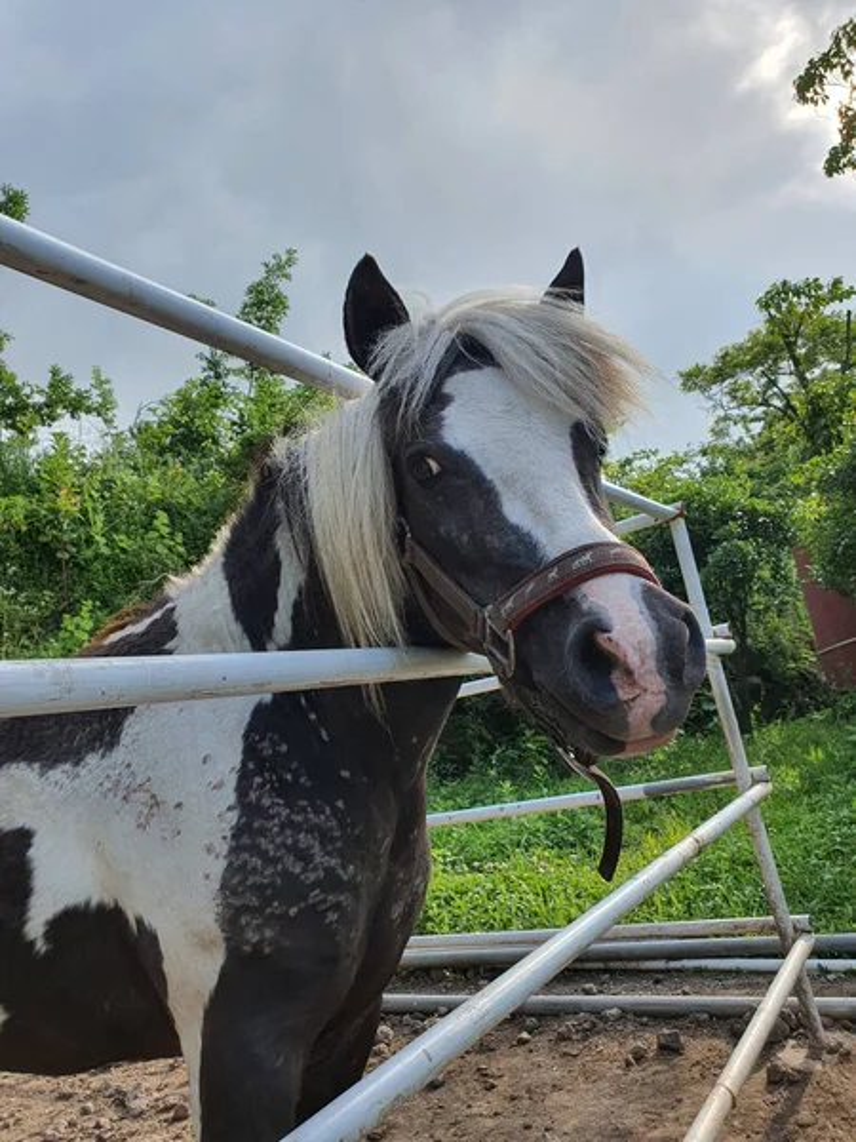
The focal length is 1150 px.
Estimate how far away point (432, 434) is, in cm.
144.3
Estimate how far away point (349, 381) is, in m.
1.68
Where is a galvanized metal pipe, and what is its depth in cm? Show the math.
Position in the image: (742, 777)
Opposite edges: (678, 518), (818, 1047)
Span in pixels = √((818 - 678)² + (1047 - 518)²) = 547 px
True span ≈ 118.6 cm
Depth = focal length · true span / span in pixels = 1150 · 118.6 / 547 = 249.3 cm
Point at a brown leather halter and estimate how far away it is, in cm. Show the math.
Position in the image: (512, 615)
Opposite edges: (402, 520), (619, 855)
Span in pixels = √((619 - 402)² + (855 - 520)²) = 399 px
True span ≈ 46.7 cm
Depth = focal length · true span / span in pixels = 1150 · 46.7 / 399 = 134.6 cm
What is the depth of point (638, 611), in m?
1.25
